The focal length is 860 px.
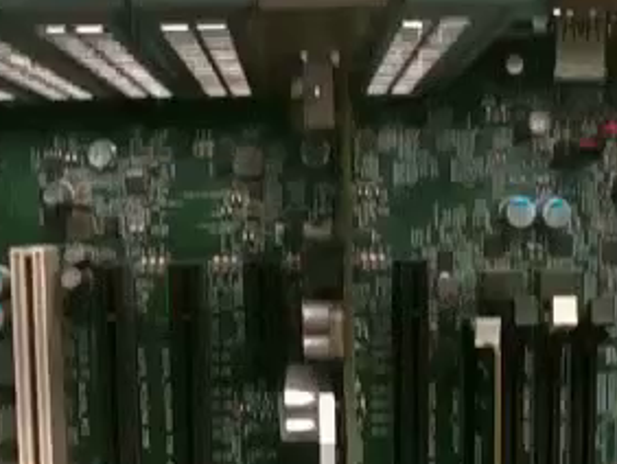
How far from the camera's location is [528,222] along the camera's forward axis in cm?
23.4

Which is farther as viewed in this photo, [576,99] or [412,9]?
[576,99]

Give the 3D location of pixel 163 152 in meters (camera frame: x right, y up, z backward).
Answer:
(-0.040, 0.022, -0.240)

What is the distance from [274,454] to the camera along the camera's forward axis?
24.1 centimetres

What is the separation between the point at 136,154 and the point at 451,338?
101 millimetres

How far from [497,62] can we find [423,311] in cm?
7.1

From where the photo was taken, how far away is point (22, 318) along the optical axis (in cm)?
22.7

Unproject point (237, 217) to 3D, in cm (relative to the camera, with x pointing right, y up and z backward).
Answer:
(-2.0, 0.4, -24.0)

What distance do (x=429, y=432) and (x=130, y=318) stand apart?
0.089 m

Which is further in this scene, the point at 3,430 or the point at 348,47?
the point at 3,430

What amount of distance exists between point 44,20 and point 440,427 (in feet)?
0.509

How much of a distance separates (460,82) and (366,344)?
0.077m

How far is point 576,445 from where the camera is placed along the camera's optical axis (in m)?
0.239

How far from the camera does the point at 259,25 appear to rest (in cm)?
14.7

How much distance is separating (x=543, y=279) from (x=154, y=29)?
13.3 cm

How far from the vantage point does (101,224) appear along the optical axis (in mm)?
240

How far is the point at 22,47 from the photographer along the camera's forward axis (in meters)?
0.160

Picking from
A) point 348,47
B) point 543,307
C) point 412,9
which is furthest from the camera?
point 543,307

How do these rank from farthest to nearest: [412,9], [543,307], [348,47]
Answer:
[543,307] → [348,47] → [412,9]

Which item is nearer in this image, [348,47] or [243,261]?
[348,47]

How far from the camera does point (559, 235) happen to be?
240 millimetres

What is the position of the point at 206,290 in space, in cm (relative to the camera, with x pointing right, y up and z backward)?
(-2.8, -1.6, -23.9)

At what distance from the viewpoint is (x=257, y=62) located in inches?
7.15
